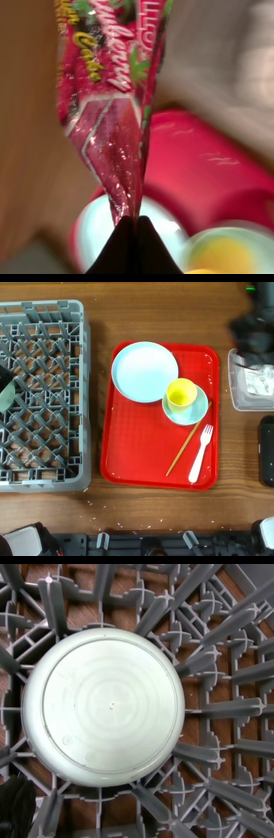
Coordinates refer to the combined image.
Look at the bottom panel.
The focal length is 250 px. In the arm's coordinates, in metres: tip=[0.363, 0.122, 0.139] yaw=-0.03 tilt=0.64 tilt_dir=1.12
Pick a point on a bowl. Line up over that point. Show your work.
Bowl: at (104, 707)
Where the gripper would land: (125, 769)
Error right in the picture ≈ -0.014 m
Error up in the picture ≈ 0.036 m
Picture right, in the arm's axes = (cos(yaw), sin(yaw)) = (cos(-0.03), sin(-0.03)) = (1.000, -0.030)
Picture up, in the arm's axes = (-sin(yaw), cos(yaw)) = (0.030, 1.000)
Move = error right · picture right + error up · picture up = -0.014 · (1.000, -0.030) + 0.036 · (0.030, 1.000) = (-0.013, 0.036) m
Target = tip + move = (0.363, 0.122) + (-0.013, 0.036) = (0.350, 0.158) m
Distance to move = √((-0.013)² + 0.036²) = 0.038 m
Lined up before moving (within 0.02 m)? 0.038 ≥ 0.02, so no
